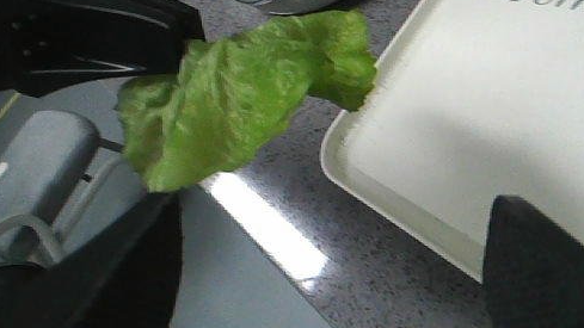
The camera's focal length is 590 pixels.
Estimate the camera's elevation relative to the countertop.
11.9 inches.
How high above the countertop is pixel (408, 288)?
0.0 inches.
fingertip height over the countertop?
8.3 inches.
